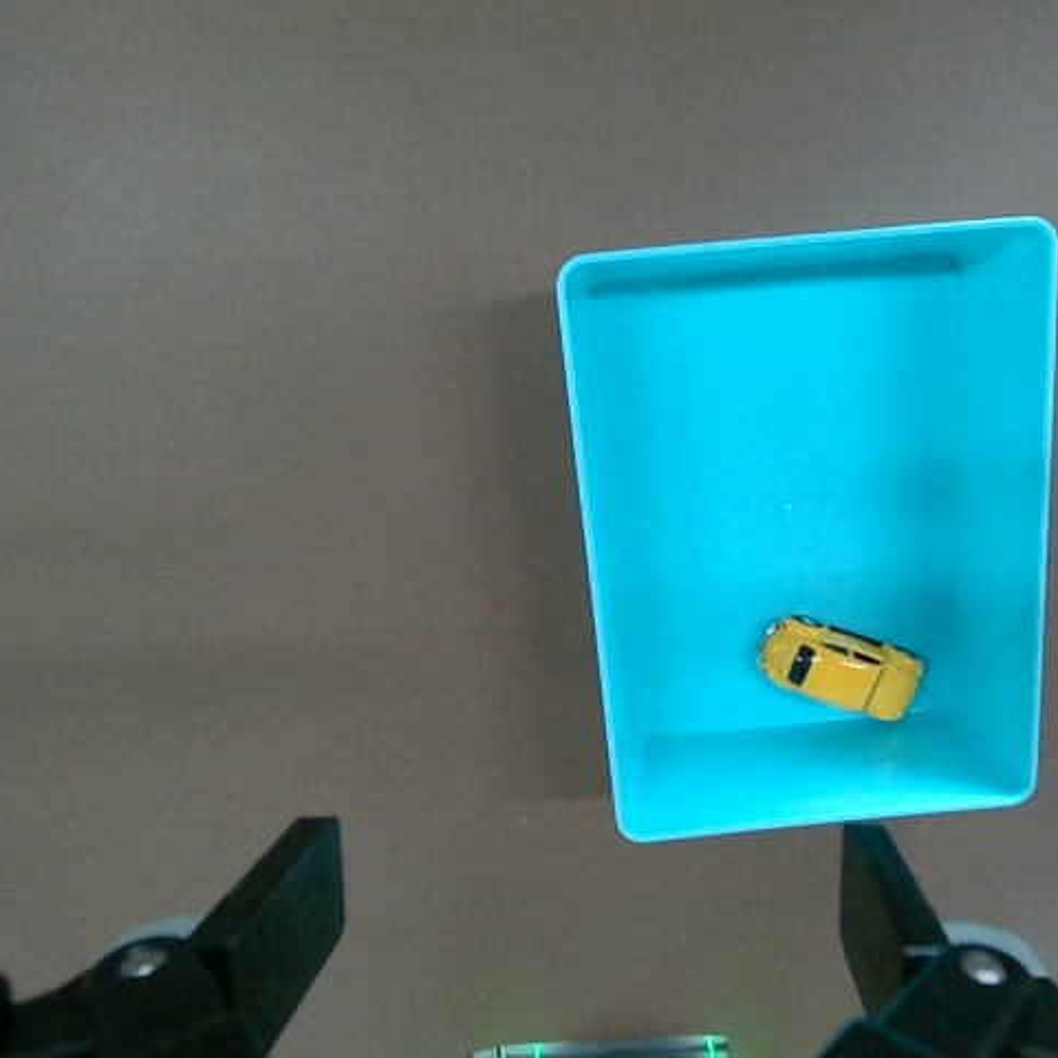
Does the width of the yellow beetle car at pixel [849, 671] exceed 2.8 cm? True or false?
true
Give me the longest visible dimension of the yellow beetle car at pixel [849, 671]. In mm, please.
From one end to the other, the yellow beetle car at pixel [849, 671] is roughly 103 mm.
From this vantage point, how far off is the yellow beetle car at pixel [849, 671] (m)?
The camera sees the yellow beetle car at pixel [849, 671] at a depth of 0.533 m.
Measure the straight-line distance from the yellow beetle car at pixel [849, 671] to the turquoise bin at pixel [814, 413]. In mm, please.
The Euclidean distance from the yellow beetle car at pixel [849, 671] to the turquoise bin at pixel [814, 413] measures 162 mm.
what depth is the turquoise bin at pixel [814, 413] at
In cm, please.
The turquoise bin at pixel [814, 413] is at a depth of 52.4 cm.
